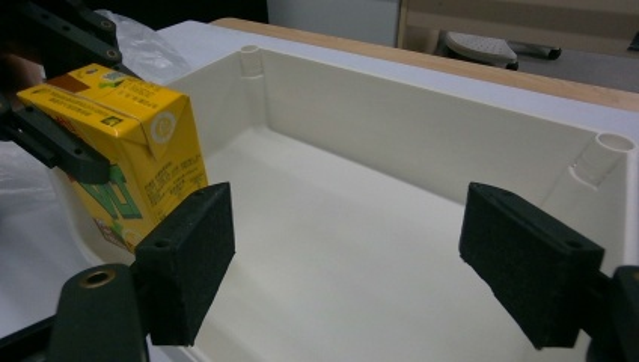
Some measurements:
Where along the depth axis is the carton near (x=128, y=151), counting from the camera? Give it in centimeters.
around 13.6 cm
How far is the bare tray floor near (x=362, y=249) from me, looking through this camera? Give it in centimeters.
around 22.3 cm
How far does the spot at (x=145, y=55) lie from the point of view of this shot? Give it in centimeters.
around 40.6 cm
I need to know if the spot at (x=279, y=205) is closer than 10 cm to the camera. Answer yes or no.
no
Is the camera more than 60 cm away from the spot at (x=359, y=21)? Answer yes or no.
yes
